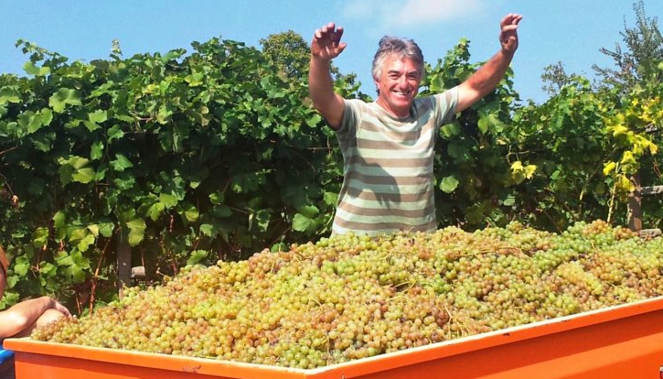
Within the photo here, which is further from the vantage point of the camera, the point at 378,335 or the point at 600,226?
the point at 600,226

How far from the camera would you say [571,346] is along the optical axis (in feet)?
7.45

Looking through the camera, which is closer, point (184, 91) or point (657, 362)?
point (657, 362)

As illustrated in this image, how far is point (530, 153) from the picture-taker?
6138mm

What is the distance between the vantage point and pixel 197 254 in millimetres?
4758

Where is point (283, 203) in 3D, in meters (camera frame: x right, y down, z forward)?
(-0.32, 0.09, 5.11)

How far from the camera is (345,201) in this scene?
3787 millimetres

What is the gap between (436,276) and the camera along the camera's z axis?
2.57 meters

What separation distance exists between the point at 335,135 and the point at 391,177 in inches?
55.9

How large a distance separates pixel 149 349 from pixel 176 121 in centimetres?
240

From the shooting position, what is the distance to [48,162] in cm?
444

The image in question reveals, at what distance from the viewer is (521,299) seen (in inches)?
98.5

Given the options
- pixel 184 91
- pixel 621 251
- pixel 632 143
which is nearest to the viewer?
pixel 621 251

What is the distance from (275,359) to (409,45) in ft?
7.29

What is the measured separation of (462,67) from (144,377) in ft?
12.0

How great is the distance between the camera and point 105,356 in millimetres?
2200

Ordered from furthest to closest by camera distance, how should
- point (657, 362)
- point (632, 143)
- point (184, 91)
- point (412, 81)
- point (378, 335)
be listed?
point (632, 143)
point (184, 91)
point (412, 81)
point (657, 362)
point (378, 335)

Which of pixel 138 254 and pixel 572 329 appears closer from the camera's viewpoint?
pixel 572 329

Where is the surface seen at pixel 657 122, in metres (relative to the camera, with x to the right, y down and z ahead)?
(2.86, -0.59, 6.52)

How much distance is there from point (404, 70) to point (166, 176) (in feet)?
5.54

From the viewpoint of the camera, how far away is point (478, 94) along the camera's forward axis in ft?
13.6

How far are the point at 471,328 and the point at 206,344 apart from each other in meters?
0.77

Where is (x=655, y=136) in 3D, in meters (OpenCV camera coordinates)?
(3.04, -0.49, 6.99)
